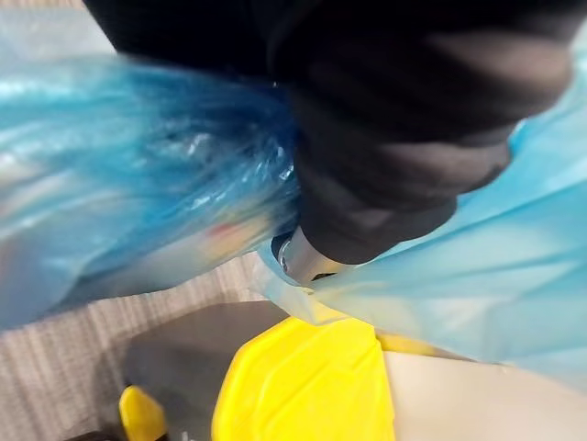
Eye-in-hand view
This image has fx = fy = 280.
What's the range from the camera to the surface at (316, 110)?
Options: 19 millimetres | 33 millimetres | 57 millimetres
57 millimetres
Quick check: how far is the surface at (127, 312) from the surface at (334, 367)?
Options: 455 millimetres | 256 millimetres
455 millimetres
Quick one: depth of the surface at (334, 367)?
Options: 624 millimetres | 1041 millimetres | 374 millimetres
374 millimetres
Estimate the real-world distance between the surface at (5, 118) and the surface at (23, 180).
16 millimetres
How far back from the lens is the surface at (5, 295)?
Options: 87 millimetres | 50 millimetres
87 millimetres
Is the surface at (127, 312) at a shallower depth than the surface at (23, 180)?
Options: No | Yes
No
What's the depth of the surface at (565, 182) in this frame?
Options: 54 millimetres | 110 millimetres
110 millimetres
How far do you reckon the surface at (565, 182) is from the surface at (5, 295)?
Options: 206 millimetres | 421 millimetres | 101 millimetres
206 millimetres
